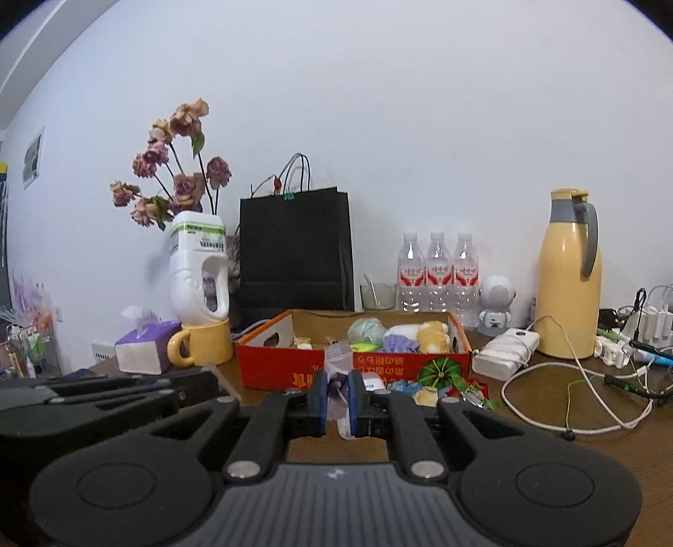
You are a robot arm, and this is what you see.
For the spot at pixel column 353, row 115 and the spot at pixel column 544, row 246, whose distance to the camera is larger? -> The spot at pixel column 353, row 115.
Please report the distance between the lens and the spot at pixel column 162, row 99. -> Approx. 795 mm.
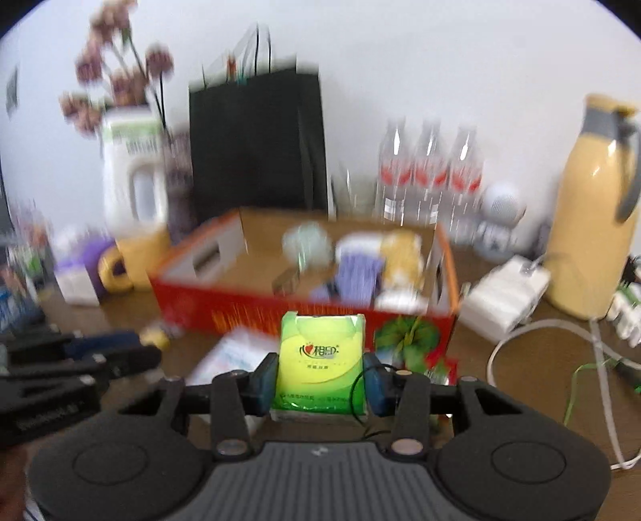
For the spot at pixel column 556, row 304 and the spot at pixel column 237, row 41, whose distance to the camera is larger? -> The spot at pixel column 237, row 41.
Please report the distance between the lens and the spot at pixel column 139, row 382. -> Approx. 252 mm.
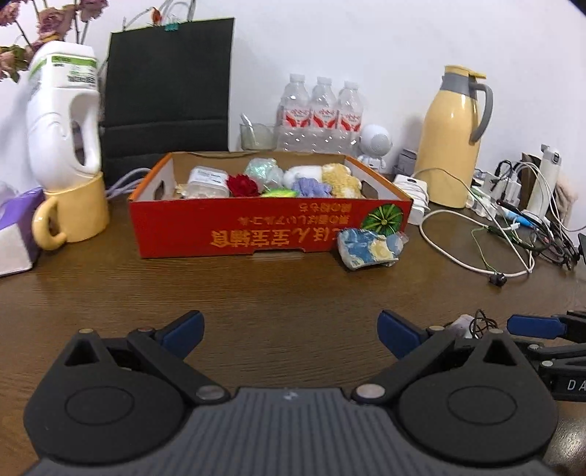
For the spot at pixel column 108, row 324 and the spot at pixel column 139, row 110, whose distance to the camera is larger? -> The spot at pixel column 139, row 110.
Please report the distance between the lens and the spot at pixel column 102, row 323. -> Approx. 193 mm.
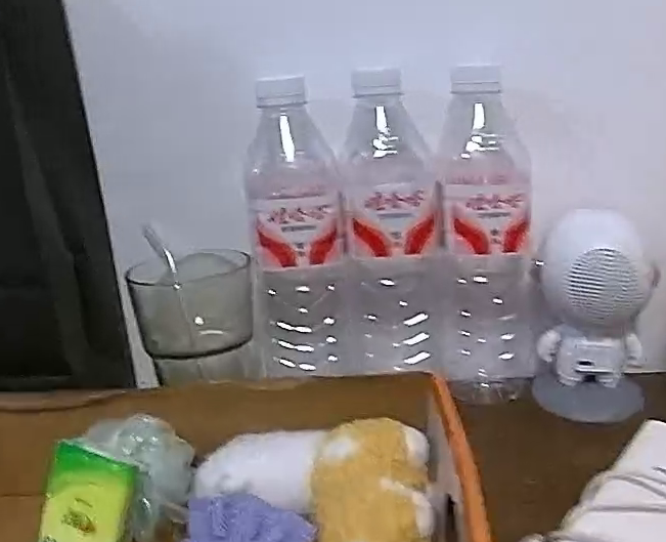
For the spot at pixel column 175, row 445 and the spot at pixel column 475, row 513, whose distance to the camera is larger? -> The spot at pixel column 175, row 445.
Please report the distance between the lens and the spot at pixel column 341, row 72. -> Approx. 504 mm.
